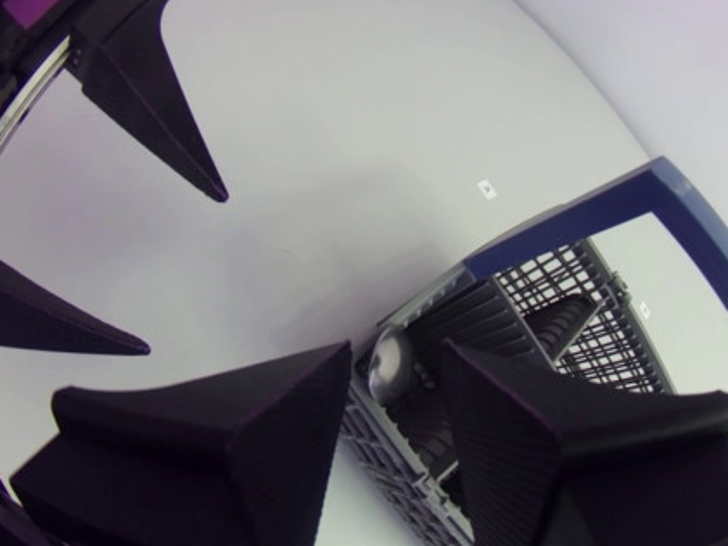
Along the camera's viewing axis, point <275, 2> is 13.7 in out.
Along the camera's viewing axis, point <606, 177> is 16.3 in out.
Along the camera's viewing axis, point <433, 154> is 13.0 in out.
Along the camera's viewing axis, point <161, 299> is 8.9 in out.
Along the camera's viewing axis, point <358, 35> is 14.3 in out.
